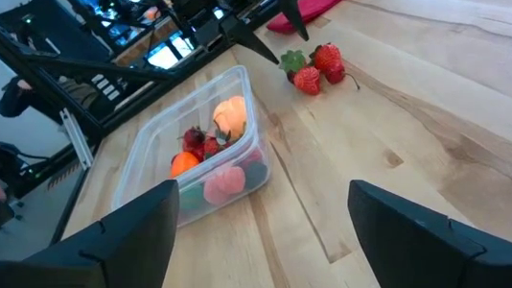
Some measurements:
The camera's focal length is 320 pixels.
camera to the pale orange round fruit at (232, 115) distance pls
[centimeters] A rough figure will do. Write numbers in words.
thirty-five centimetres

